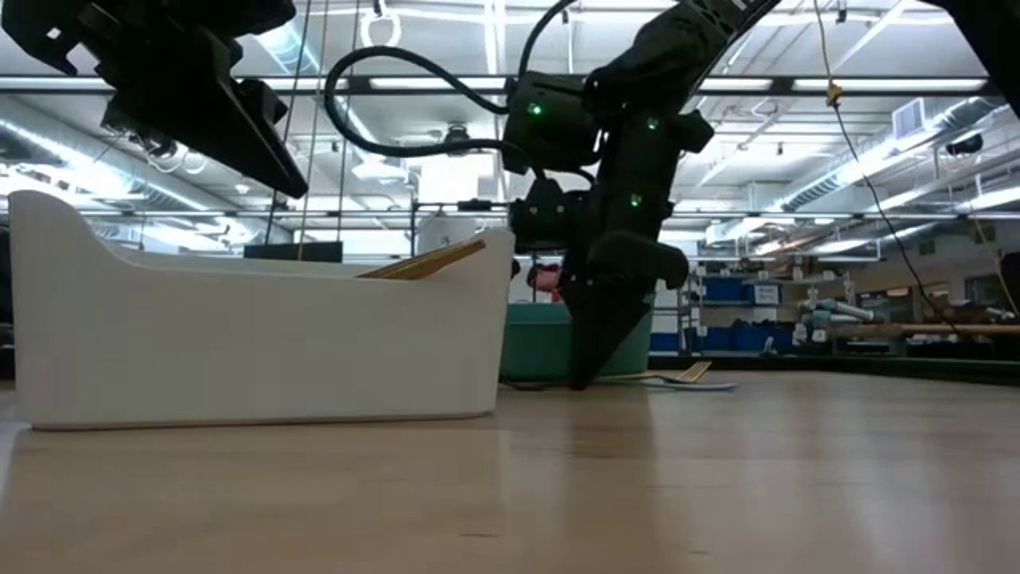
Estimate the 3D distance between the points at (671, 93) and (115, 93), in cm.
33.5
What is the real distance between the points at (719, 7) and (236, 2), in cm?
33.1
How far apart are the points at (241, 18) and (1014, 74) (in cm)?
54.6
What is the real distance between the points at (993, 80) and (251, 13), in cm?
54.2
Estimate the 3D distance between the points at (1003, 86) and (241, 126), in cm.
54.4
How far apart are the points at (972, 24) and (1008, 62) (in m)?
0.040
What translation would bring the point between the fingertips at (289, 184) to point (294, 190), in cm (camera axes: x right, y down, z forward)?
-0.4, 0.1, 1.6
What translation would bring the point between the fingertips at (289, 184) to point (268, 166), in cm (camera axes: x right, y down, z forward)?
-0.2, -0.5, -2.2
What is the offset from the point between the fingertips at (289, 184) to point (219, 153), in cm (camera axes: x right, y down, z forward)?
-2.4, -1.0, -2.9
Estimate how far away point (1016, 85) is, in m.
0.394
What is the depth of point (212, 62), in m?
0.261
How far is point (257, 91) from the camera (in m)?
0.323
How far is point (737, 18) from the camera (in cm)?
39.0
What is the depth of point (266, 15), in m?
0.316
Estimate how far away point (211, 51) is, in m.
0.259
